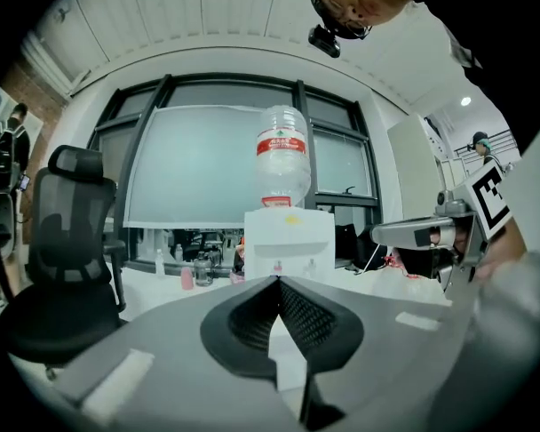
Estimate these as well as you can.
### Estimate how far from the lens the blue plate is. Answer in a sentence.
I can't find the blue plate in this picture.

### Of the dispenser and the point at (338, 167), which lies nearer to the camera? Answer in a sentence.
Pretty sure it's the dispenser.

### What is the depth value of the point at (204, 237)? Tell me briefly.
Roughly 109.8 cm.

